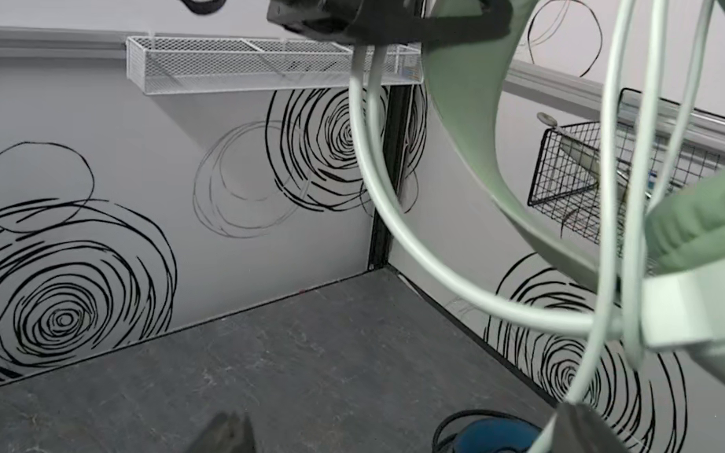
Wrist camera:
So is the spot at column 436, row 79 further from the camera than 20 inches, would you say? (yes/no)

no

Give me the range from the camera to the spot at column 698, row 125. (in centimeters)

approximately 55.1 centimeters

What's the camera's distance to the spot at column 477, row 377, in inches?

approximately 32.0 inches

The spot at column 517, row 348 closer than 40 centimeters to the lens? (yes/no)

no

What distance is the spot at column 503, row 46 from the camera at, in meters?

approximately 0.238 meters

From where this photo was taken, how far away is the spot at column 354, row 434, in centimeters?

approximately 70.3 centimeters

